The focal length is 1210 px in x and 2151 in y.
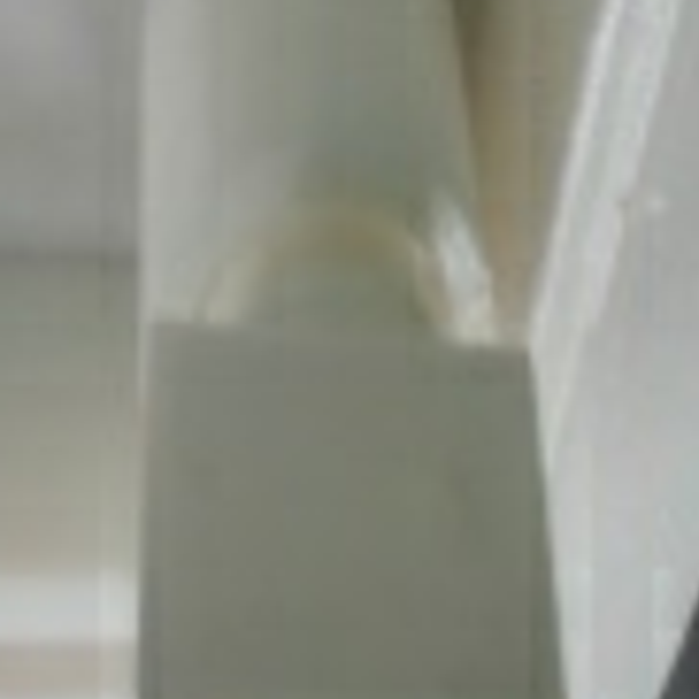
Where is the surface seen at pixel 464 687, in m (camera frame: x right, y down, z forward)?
(0.008, 0.013, 0.085)

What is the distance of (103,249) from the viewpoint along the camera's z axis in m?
0.135

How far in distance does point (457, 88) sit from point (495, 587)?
0.034m

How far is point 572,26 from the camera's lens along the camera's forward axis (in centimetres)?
10.1

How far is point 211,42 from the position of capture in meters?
0.107

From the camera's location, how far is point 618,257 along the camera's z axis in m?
0.108

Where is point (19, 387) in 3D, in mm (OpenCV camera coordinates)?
(-35, 2, 128)

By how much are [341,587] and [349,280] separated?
0.75 inches

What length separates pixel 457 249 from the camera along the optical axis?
104 mm

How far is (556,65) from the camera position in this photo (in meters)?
0.105

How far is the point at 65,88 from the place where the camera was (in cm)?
12.5

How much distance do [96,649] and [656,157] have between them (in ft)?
0.208

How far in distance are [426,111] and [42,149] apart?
0.045 meters

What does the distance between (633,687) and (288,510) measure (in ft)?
0.220

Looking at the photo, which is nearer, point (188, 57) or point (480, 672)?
point (480, 672)

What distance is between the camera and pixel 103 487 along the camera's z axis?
12.5cm

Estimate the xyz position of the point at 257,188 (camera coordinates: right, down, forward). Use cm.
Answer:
(-0.8, -0.7, 10.0)

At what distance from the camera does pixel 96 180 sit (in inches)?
5.16
